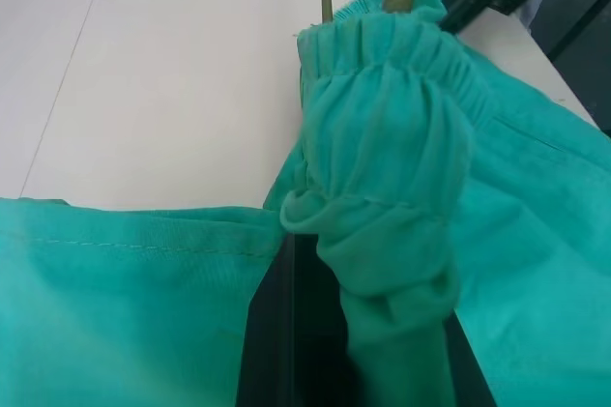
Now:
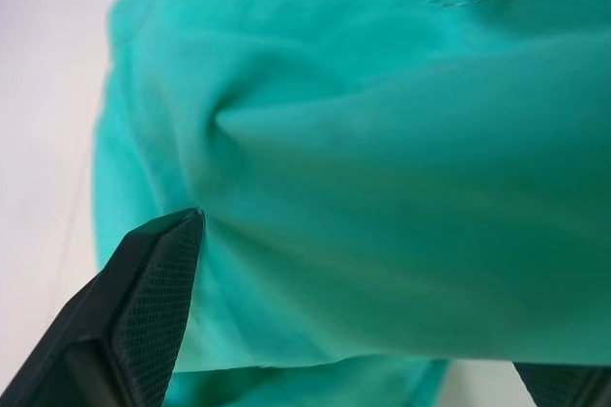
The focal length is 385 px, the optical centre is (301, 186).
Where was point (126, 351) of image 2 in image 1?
on the gripper
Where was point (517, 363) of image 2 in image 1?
on the gripper
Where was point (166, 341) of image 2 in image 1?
on the gripper
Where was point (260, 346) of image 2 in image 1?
out of view
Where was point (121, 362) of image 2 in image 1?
on the gripper
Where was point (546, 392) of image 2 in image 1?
on the gripper
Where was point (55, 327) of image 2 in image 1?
on the gripper
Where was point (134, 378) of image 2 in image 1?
on the gripper
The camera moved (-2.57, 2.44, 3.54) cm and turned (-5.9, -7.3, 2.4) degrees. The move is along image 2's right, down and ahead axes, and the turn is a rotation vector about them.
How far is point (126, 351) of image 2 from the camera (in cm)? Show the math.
In image 1: it moves with the camera, so can't triangulate
Estimated depth ≈ 6.1 cm
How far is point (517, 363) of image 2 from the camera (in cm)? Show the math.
In image 1: it moves with the camera, so can't triangulate
Estimated depth ≈ 7.8 cm
